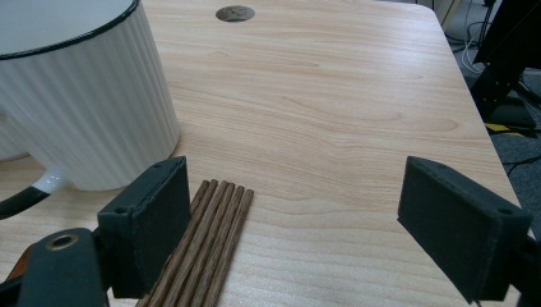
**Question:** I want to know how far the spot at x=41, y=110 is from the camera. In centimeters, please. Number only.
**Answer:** 11.8

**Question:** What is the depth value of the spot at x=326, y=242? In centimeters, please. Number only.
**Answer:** 15.5

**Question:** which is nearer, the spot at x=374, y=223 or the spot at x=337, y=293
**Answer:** spot at x=337, y=293

